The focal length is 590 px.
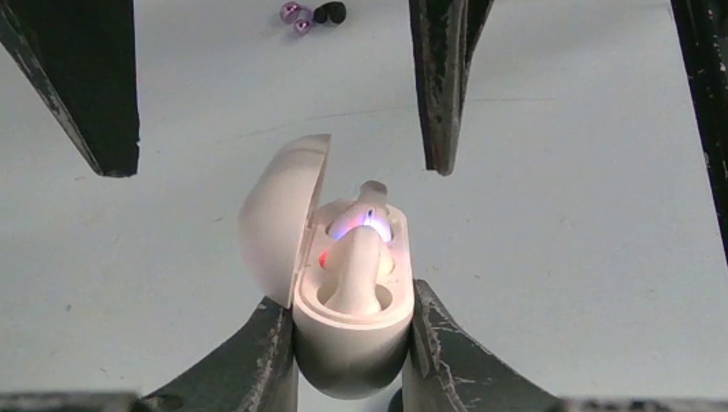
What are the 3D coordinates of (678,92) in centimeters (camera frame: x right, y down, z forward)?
(22.6, -8.2, 42.1)

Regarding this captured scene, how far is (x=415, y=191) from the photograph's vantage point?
421 mm

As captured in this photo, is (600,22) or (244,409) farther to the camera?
(600,22)

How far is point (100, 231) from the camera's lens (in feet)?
1.46

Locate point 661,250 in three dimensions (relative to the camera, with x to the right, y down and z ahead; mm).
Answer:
(194, 29, 380)

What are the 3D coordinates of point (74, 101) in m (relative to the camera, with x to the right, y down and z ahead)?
(-0.069, -0.025, 0.140)

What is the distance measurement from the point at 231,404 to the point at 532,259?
34.2 centimetres

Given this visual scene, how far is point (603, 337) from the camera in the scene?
14.38 inches

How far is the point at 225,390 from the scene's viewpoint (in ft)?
0.26

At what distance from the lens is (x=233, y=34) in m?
0.50

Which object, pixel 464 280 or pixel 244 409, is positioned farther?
pixel 464 280

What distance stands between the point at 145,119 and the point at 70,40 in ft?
1.17

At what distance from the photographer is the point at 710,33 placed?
0.43 m

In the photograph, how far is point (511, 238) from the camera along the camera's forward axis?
39.8 centimetres

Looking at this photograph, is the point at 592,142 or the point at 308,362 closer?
the point at 308,362

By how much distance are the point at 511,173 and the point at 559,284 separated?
85 mm

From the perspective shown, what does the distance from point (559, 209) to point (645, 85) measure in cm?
11.7

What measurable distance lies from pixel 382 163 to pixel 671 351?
8.92 inches

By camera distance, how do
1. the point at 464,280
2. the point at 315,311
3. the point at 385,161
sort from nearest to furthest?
the point at 315,311, the point at 464,280, the point at 385,161

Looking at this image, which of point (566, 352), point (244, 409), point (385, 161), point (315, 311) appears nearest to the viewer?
point (244, 409)

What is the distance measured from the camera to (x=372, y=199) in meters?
0.13

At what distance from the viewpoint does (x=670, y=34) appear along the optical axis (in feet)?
1.44

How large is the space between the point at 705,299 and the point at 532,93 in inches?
7.21
